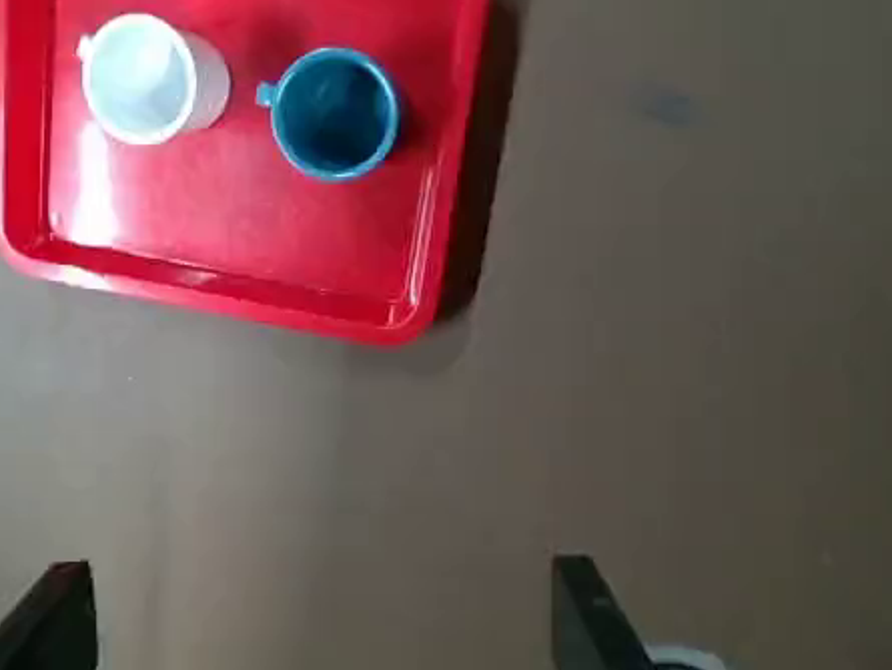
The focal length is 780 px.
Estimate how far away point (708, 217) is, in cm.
48.8
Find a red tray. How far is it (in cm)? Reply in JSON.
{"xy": [201, 219], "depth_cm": 56.1}
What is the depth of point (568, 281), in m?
0.516
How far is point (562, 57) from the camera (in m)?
0.485
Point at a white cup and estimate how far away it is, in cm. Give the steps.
Pixel: (157, 83)
Endpoints: (87, 98), (217, 51)
Apparent span = √((217 - 87)² + (98 - 51)²) = 138 px
True span ≈ 8.8 cm
Depth = focal length × true span / apparent span = 780 × 8.8 / 138 = 49.7 cm
